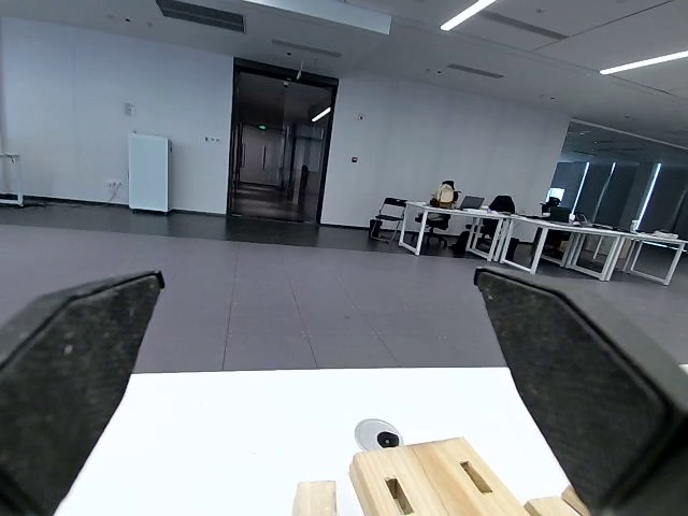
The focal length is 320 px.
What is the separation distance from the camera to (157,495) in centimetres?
29.0

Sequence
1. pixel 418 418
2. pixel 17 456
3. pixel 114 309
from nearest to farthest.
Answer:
pixel 17 456 → pixel 114 309 → pixel 418 418

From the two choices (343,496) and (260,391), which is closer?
(343,496)

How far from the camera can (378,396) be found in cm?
45.3

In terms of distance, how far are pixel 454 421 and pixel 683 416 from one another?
1.382 ft

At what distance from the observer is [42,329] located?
0.220 ft

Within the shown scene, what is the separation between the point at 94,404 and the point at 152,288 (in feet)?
0.12

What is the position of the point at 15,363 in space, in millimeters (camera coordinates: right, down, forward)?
(-62, 18, 61)

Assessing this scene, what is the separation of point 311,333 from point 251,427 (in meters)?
1.54

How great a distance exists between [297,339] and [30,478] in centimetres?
179.9

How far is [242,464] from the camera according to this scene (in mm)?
329

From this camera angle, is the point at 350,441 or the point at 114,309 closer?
the point at 114,309

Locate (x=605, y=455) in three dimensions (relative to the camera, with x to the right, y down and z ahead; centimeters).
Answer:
(5.5, 3.8, 6.7)

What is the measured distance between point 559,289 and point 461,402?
45.1cm

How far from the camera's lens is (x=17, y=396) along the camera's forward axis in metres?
0.06

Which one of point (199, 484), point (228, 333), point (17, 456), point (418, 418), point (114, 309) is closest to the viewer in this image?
point (17, 456)

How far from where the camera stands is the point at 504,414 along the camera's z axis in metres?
0.46

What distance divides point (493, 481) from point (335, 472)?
150 mm

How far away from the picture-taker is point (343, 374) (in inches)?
19.15

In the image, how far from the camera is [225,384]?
17.09 inches

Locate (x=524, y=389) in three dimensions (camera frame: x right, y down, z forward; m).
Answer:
(0.048, 0.031, 0.086)

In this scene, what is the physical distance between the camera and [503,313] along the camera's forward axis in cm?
9.2

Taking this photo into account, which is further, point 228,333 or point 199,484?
point 228,333
